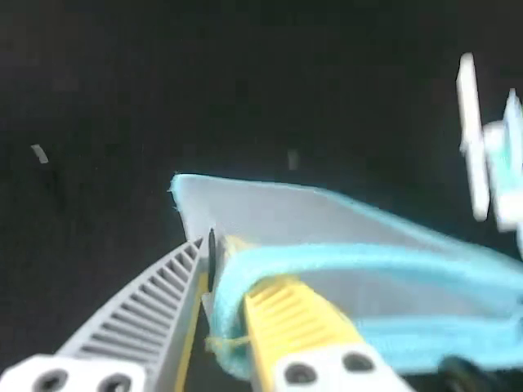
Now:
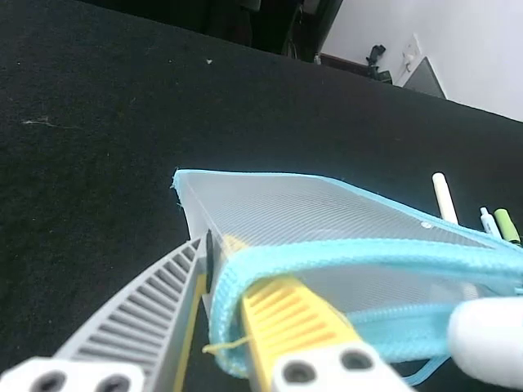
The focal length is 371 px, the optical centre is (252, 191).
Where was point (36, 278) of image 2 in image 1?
[109, 237]
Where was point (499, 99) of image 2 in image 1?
out of view
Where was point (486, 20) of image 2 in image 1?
out of view
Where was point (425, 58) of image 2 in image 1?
out of view
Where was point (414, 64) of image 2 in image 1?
out of view
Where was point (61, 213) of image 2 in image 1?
[112, 180]
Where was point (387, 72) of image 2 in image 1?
out of view
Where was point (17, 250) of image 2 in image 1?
[89, 217]
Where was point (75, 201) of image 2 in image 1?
[120, 166]
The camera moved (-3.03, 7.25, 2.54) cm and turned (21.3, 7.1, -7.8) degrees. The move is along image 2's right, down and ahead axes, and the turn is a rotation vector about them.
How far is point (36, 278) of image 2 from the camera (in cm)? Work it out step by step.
Match in image 1: (109, 237)
Lens distortion: small
Without the rotation = (109, 237) rotated by (-21.3, -7.1, 7.8) degrees = (15, 371)
Disparity in y = 371 - 278 = 93 px
Pixels from centre = 371 - 191 = 180 px
Depth = (focal length · move down - pixels from centre · move ahead) / disparity = (371 · 7.25 - 180 · 2.54) / 93 = (2689.75 - 457.2) / 93 = 2232.55 / 93 = 24.0 cm
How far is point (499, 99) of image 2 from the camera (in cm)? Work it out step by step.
Match in image 1: out of view, so can't triangulate
Depth by eye ≈ 85.5 cm
